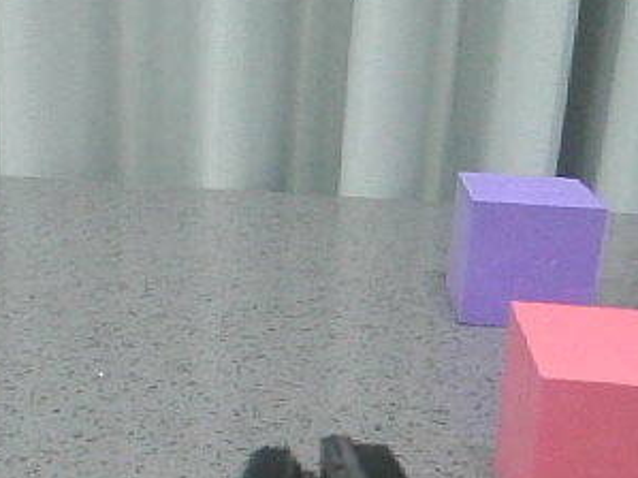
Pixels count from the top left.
1. what is distance of the pinkish-red cube at (626, 440) to the camera
Answer in centimetres.
From where the picture was taken, the pinkish-red cube at (626, 440) is about 28.3 cm away.
2. What's the spatial distance between the purple cube at (523, 246) and the pinkish-red cube at (626, 440)? Answer in centimetres.
Measured point to point, the purple cube at (523, 246) and the pinkish-red cube at (626, 440) are 20.0 cm apart.
3. 90 cm — is the point at (634, 43) closer than that to the camera?
yes
4. Quick one: depth of the purple cube at (523, 246)? Answer in centimetres.
The estimated depth of the purple cube at (523, 246) from the camera is 47.6 cm.
5. dist the point at (274, 359) to the point at (199, 427)? Answer in centimetres.
The estimated distance from the point at (199, 427) to the point at (274, 359) is 7.0 cm.
6. What is the Euclidean distance between the point at (60, 421) and the point at (634, 43)? Answer in centimetres.
Going straight from the point at (60, 421) to the point at (634, 43) covers 48.5 cm.
